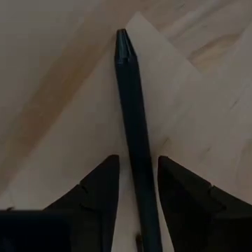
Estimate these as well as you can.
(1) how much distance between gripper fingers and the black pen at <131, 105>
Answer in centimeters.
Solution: 3.1cm.
